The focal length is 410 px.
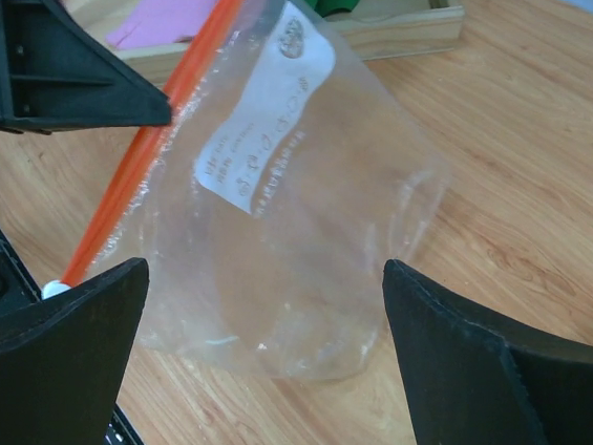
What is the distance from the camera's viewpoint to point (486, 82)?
48.6 cm

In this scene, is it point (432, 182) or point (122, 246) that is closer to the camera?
point (122, 246)

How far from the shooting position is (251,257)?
1.357 ft

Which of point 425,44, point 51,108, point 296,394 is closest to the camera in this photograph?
point 51,108

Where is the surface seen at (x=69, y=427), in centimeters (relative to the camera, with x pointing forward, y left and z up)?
(9.4, 5.3, -4.8)

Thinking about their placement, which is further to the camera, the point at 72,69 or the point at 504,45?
the point at 504,45

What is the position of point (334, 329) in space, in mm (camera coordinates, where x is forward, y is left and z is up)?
(389, -35, -100)

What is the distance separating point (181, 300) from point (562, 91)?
483mm

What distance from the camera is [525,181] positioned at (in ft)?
1.420

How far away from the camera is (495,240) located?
41.0 centimetres

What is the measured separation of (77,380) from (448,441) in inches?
3.51

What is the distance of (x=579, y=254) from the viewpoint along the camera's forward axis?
1.308 ft

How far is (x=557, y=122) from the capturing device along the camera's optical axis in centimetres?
45.8

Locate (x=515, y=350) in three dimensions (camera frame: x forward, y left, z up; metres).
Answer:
(0.072, -0.038, -0.022)

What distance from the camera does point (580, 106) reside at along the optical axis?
1.520 ft

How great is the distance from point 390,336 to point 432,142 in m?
0.220

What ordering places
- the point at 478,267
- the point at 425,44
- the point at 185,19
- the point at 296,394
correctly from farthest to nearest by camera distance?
the point at 185,19, the point at 425,44, the point at 478,267, the point at 296,394

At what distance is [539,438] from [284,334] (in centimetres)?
33.6

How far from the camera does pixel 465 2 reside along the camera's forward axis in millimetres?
539

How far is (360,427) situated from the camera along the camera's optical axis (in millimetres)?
354

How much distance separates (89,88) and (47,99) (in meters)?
0.022

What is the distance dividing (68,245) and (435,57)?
488mm

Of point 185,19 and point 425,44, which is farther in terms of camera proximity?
point 185,19
